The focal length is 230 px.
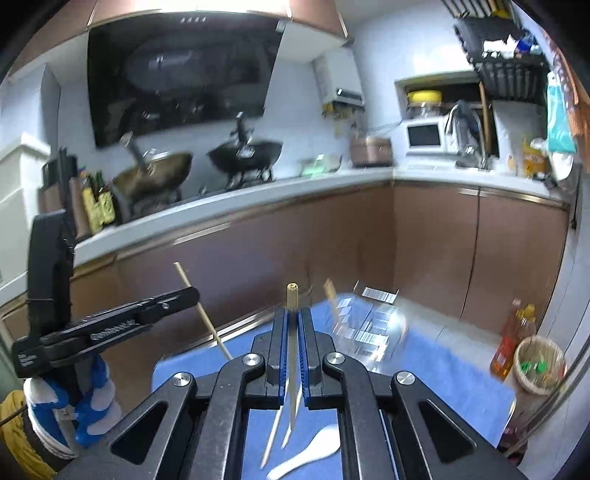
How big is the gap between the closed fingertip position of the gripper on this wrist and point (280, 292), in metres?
0.633

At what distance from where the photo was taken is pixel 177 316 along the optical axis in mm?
566

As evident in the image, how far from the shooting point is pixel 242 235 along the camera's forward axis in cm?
62.9

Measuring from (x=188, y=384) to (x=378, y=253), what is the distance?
1.085 metres

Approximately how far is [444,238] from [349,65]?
54.50 inches

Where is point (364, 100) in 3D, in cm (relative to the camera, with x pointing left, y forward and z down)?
(-57.2, 141.1, -123.6)

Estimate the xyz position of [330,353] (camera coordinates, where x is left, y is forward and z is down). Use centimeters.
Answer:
(-1.6, 8.4, 3.8)

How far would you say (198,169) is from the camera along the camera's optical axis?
1020 mm

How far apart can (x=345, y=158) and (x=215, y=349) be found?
1.522 m

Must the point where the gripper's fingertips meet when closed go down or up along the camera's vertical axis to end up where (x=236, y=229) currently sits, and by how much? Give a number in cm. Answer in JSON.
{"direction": "up", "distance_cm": 11.2}

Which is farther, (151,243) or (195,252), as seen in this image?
(195,252)

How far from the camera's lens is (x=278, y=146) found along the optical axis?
84.0 centimetres

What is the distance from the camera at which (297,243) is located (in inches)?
29.46

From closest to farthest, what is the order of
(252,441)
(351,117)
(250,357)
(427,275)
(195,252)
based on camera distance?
1. (250,357)
2. (252,441)
3. (195,252)
4. (427,275)
5. (351,117)

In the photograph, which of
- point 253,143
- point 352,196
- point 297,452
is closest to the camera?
point 297,452

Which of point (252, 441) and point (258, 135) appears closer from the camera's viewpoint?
point (252, 441)

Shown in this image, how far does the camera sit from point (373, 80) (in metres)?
1.259

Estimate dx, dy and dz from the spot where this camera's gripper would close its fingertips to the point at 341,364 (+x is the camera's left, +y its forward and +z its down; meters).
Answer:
(-0.018, -0.052, 0.004)

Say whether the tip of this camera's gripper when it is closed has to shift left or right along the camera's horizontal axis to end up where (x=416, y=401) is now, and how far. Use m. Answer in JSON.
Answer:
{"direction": "right", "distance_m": 0.039}

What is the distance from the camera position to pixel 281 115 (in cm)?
118.8

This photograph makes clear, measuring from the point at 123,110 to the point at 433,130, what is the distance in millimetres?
1727

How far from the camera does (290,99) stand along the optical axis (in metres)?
1.188

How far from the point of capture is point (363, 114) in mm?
1480

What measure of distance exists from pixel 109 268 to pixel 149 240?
13.4 centimetres

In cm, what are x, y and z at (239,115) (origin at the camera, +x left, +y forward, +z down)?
(15.3, 55.7, -41.3)

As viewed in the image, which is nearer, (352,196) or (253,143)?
(253,143)

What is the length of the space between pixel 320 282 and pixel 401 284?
605mm
